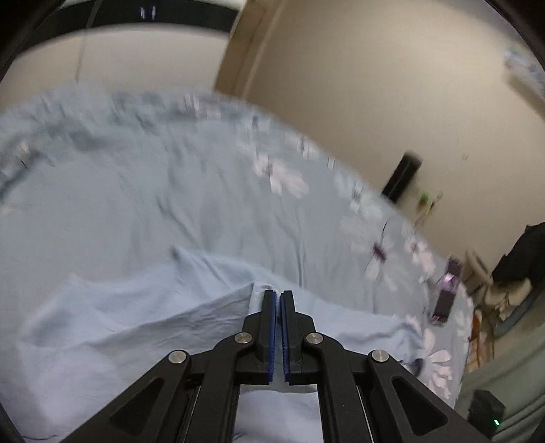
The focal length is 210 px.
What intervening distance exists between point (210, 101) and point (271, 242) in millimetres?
764

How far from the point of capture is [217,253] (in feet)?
0.925

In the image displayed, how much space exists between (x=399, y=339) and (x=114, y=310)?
43.9 cm

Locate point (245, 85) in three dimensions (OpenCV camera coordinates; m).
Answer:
(-0.407, -2.033, 2.684)

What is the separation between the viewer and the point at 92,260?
0.693 ft

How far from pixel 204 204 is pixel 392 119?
173.9 cm

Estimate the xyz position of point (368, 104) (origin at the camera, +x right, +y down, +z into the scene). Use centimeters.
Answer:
(82.9, -104.4, 152.6)

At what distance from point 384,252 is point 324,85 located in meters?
2.009

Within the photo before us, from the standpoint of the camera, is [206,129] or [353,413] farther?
[206,129]

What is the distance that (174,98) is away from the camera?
2.259 feet

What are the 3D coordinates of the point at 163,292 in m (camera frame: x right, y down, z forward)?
(-0.128, 0.080, 0.214)

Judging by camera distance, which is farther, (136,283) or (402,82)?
(402,82)

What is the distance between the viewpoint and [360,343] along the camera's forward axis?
0.873 ft

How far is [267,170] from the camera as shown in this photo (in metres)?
0.530

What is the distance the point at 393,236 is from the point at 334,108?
1.713 meters

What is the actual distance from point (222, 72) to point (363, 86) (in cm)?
202.2

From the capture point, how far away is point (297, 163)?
2.150 feet

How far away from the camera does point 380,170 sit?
1.590m

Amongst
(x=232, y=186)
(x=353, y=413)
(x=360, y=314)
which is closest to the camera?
(x=353, y=413)

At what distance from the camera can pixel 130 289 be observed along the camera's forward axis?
197 mm

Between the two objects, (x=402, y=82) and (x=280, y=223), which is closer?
(x=280, y=223)

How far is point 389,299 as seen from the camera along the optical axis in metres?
0.360

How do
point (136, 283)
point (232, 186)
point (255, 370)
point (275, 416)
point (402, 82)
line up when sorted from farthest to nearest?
point (402, 82) → point (232, 186) → point (136, 283) → point (275, 416) → point (255, 370)
